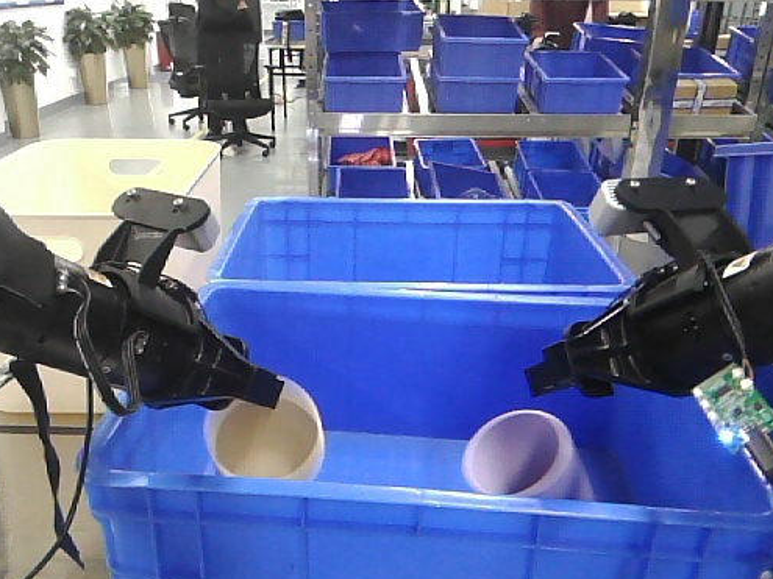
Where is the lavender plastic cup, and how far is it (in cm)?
(508, 448), 60.6 cm
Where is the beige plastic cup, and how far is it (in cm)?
(266, 442), 60.1 cm
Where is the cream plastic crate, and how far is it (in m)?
(64, 189), 1.083 m
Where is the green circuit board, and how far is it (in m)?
(730, 403), 0.366 m
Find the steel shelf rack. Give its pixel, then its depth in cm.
(670, 17), 91.2 cm
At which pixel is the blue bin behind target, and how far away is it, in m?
(274, 239), 1.053 m
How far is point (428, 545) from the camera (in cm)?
46.8
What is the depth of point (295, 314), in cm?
74.3
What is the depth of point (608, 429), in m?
0.76
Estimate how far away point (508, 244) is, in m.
1.04
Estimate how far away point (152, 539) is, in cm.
48.6
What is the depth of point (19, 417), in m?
0.85
